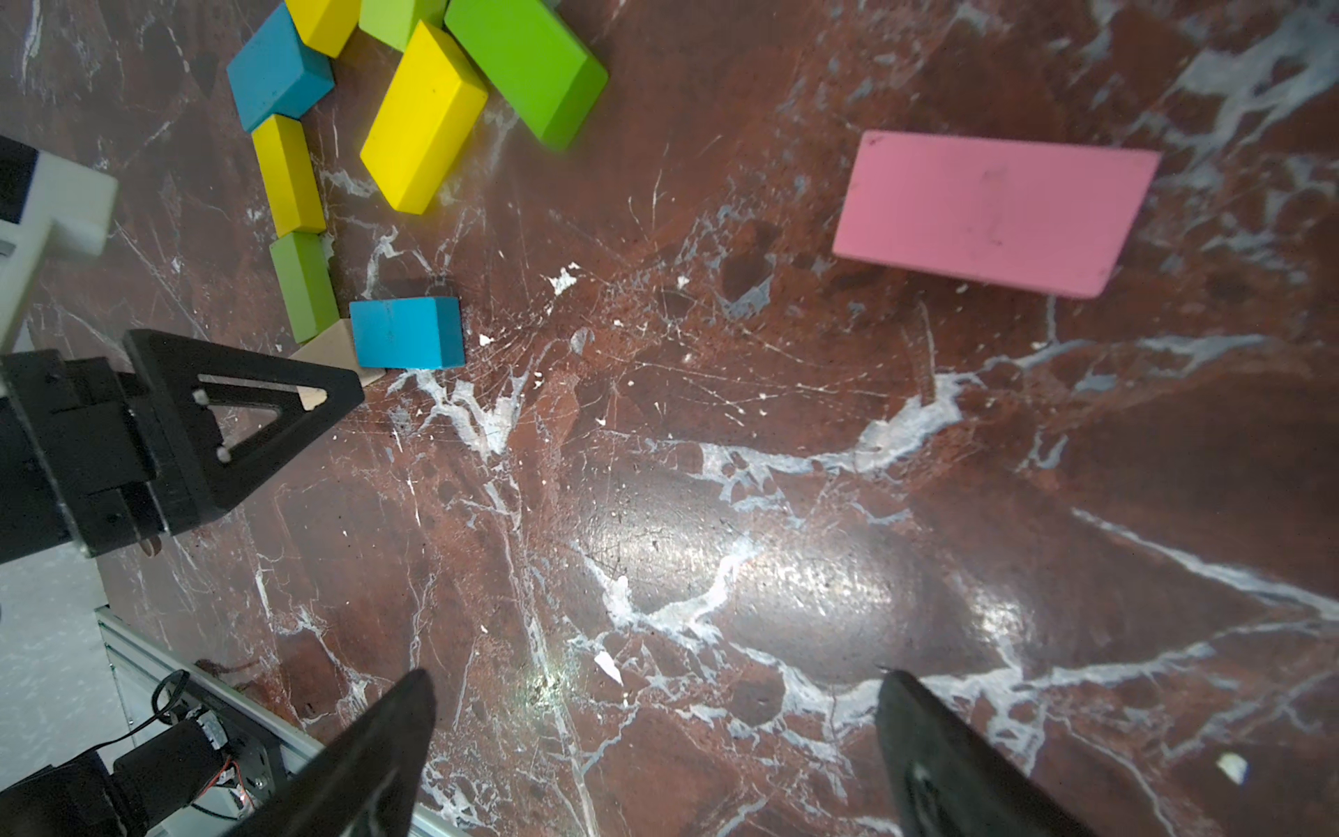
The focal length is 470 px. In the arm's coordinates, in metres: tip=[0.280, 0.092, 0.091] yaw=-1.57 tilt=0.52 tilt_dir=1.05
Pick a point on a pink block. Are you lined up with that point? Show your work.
Pink block: pixel (992, 210)
Where the gripper would land: (764, 523)
Error right in the picture ≈ 0.054 m
Error up in the picture ≈ 0.093 m
Picture right, in the arm's axes = (cos(yaw), sin(yaw)) = (cos(-1.57), sin(-1.57)) = (0.001, -1.000)
Picture up, in the arm's axes = (-sin(yaw), cos(yaw)) = (1.000, 0.001)
Move = error right × picture right + error up × picture up = 0.054 × (0.001, -1.000) + 0.093 × (1.000, 0.001) = (0.093, -0.054) m
Goal = tip + move = (0.280, 0.092) + (0.093, -0.054) = (0.373, 0.038) m
Distance to move = √(0.093² + (-0.054)²) = 0.108 m
Lined up (within 0.02 m)? 0.108 ≥ 0.02, so no
